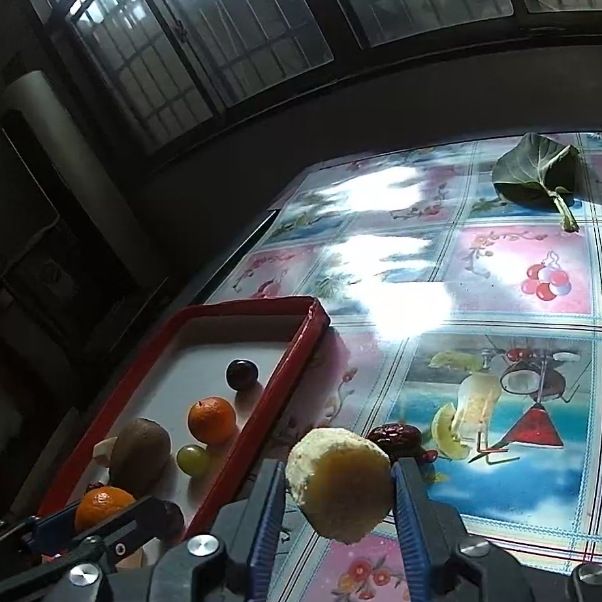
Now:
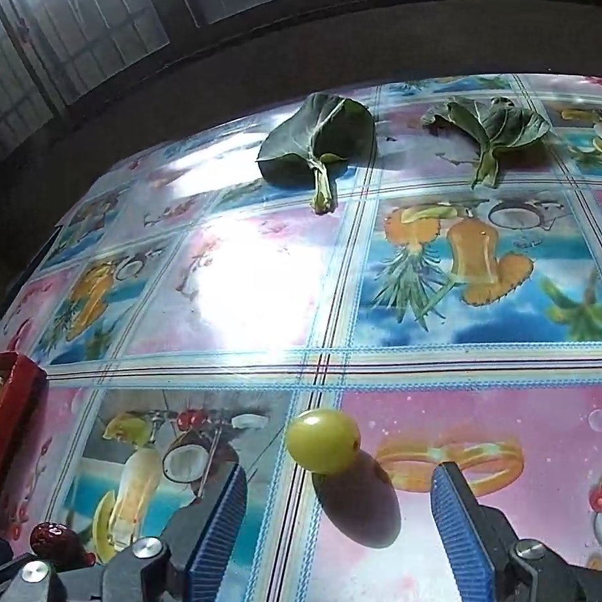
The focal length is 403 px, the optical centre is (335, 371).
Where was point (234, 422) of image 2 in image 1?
[555, 357]
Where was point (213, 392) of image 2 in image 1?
[533, 338]
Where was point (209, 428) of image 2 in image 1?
[536, 360]
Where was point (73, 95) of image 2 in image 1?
[232, 99]
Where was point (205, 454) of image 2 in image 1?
[538, 376]
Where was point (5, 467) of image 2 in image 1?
[288, 392]
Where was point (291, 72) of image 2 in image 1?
[455, 101]
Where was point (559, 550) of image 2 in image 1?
out of view
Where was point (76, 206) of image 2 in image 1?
[290, 196]
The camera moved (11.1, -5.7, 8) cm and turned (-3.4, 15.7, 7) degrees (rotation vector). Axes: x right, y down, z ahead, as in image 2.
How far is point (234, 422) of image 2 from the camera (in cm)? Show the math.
Same point in image 1: (555, 357)
Lens distortion: too large to triangulate
Depth by eye: about 16.9 cm
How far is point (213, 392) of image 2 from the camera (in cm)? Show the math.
Same point in image 1: (533, 338)
Lens distortion: too large to triangulate
Depth by eye: about 18.2 cm
